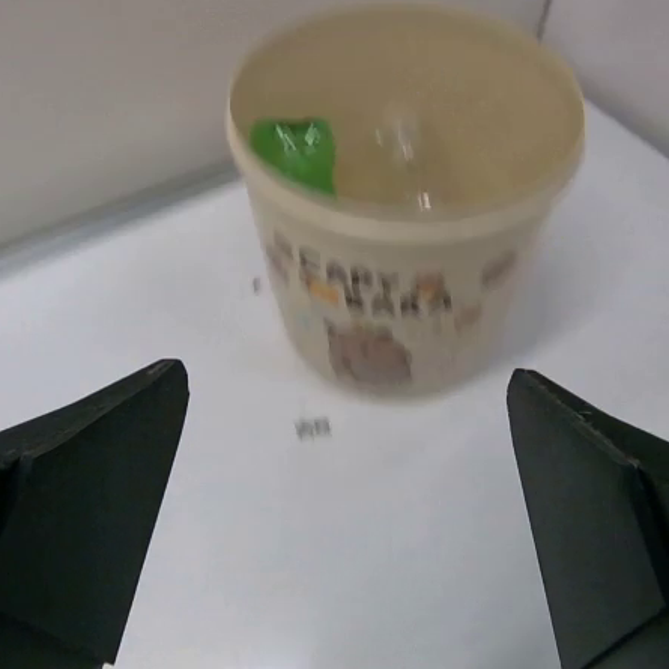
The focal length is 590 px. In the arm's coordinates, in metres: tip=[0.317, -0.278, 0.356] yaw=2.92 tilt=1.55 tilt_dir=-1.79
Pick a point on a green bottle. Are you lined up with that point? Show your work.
Green bottle: pixel (293, 151)
Going straight down, the gripper lands at: (341, 633)
Offset right in the image ≈ -0.042 m
Offset up in the image ≈ 0.254 m
Image right, in the arm's axes = (cos(yaw), sin(yaw)) = (cos(2.92), sin(2.92)) = (-0.976, 0.220)
Image up, in the arm's axes = (-sin(yaw), cos(yaw)) = (-0.220, -0.976)
Move = offset right × image right + offset up × image up = -0.042 × (-0.976, 0.220) + 0.254 × (-0.220, -0.976) = (-0.015, -0.257) m
Target = tip + move = (0.317, -0.278) + (-0.015, -0.257) = (0.302, -0.535) m
Distance to move = √((-0.015)² + (-0.257)²) = 0.257 m
Lined up (within 0.02 m)? 0.257 ≥ 0.02, so no
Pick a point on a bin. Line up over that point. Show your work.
Bin: pixel (399, 301)
Going straight down, the gripper lands at: (341, 633)
Offset right in the image ≈ 0.032 m
Offset up in the image ≈ 0.169 m
Image right, in the arm's axes = (cos(yaw), sin(yaw)) = (cos(2.92), sin(2.92)) = (-0.976, 0.220)
Image up, in the arm's axes = (-sin(yaw), cos(yaw)) = (-0.220, -0.976)
Move = offset right × image right + offset up × image up = 0.032 × (-0.976, 0.220) + 0.169 × (-0.220, -0.976) = (-0.068, -0.158) m
Target = tip + move = (0.317, -0.278) + (-0.068, -0.158) = (0.249, -0.436) m
Distance to move = √((-0.068)² + (-0.158)²) = 0.172 m
Lined up before the move (within 0.02 m)? 0.172 ≥ 0.02, so no
